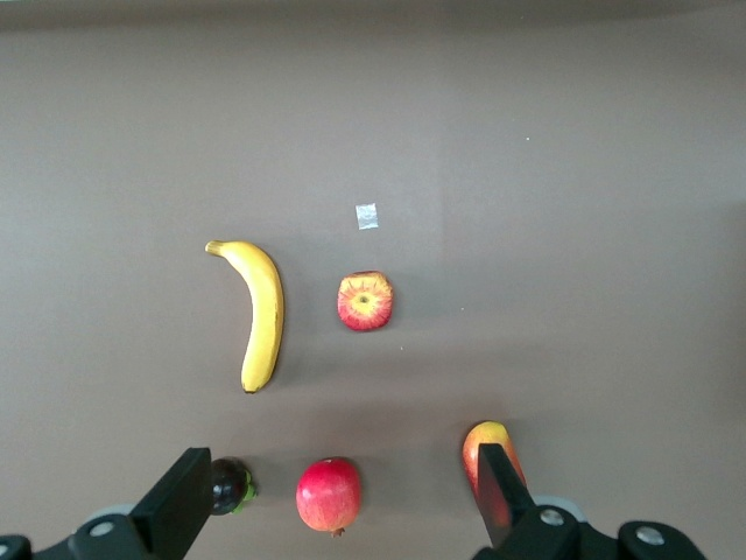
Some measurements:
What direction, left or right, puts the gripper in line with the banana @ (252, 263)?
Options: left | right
left
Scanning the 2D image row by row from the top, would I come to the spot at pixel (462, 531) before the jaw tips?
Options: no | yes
no
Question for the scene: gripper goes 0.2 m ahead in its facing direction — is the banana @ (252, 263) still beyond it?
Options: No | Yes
Yes
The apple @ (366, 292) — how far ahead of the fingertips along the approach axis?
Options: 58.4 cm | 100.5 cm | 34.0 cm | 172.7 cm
34.0 cm
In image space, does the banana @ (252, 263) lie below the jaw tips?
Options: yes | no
no
